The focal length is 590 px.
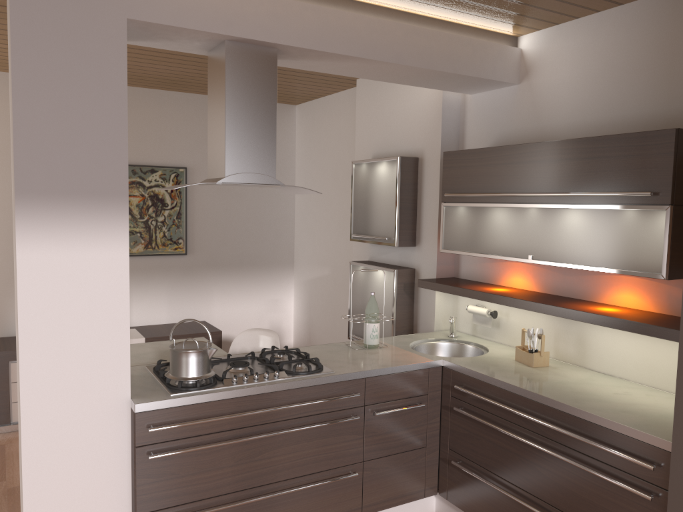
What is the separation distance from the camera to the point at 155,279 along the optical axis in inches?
211

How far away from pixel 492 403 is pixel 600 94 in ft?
5.29

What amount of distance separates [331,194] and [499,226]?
2.42 meters

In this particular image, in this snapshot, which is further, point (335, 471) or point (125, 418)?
point (335, 471)

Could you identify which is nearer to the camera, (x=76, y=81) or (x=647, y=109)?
(x=76, y=81)

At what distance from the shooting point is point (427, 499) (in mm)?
3304

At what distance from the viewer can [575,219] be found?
107 inches

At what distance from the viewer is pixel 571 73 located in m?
3.08

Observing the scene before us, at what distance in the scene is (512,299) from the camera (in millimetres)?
3077

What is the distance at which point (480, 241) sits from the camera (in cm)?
326

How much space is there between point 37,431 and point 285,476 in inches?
42.7

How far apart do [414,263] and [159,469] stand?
7.18 ft

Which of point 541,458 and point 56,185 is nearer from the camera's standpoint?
point 56,185

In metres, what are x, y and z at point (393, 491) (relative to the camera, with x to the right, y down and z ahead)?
(0.27, 1.22, 3.08)

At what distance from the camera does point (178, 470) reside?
2.49 m

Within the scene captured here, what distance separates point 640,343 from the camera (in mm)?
2787

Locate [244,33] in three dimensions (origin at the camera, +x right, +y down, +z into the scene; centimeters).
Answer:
(-42, -96, 255)

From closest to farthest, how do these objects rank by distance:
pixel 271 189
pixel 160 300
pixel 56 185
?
pixel 56 185 → pixel 160 300 → pixel 271 189

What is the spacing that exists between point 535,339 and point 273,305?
10.9 feet

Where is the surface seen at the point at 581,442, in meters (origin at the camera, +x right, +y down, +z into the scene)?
(0.98, 0.76, 2.43)

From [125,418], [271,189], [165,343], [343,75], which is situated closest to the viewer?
[125,418]

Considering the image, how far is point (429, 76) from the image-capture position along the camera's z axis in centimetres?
323

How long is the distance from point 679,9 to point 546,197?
3.19ft
